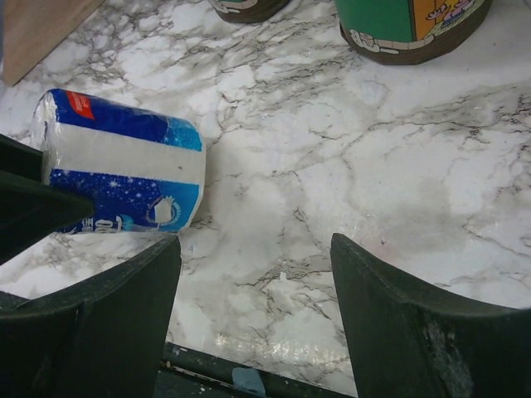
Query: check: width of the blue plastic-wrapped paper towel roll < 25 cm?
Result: yes
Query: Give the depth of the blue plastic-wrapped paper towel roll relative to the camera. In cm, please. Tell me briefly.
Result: About 22.5 cm.
